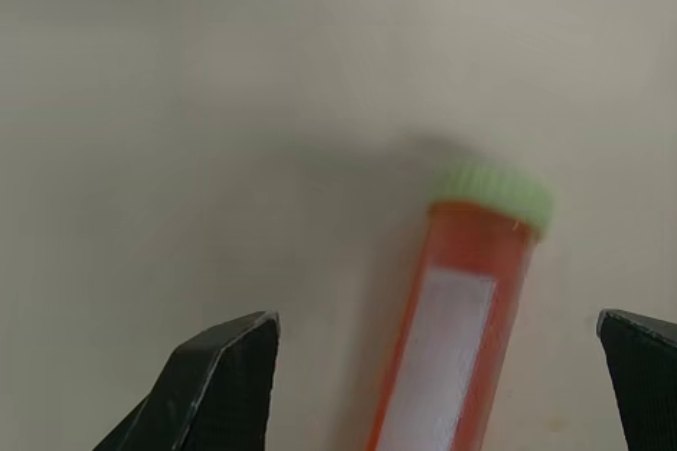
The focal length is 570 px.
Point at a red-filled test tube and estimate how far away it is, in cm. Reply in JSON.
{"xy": [491, 213], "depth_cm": 15.3}
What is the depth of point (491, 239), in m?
0.153
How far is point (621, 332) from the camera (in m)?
0.094
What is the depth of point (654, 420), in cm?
8.2
